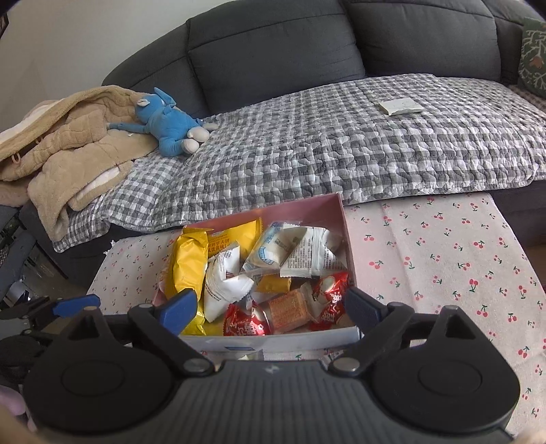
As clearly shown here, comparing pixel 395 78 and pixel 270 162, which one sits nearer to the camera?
pixel 270 162

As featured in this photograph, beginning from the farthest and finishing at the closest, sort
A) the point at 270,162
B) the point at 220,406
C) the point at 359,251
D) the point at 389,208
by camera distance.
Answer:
the point at 270,162, the point at 389,208, the point at 359,251, the point at 220,406

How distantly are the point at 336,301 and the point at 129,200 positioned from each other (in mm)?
520

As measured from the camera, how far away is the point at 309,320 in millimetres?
244

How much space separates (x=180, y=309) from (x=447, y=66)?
0.943m

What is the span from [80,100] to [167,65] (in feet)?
1.186

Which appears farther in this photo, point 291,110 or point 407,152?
point 291,110

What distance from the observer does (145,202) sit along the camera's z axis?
1.771ft

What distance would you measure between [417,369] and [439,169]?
36.9 cm

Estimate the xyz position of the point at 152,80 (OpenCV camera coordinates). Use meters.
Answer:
(-0.469, -0.601, 0.793)

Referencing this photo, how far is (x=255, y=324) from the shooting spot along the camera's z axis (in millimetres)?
243

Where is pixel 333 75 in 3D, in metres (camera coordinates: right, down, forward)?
(0.196, -0.491, 0.670)

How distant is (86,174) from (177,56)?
55.7cm

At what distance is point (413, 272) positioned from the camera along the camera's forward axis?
0.264 metres

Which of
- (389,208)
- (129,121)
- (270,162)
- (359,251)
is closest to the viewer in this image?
(359,251)

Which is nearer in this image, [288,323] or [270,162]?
[288,323]

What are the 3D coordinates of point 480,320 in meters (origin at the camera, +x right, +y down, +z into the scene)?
(0.223, 0.094, 0.189)

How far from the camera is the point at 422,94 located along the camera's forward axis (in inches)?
18.01

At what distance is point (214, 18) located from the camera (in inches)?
26.22

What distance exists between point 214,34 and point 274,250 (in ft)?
2.751

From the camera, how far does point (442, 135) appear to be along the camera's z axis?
32.3cm

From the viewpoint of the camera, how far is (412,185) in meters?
0.326

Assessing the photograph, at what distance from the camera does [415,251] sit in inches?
11.10
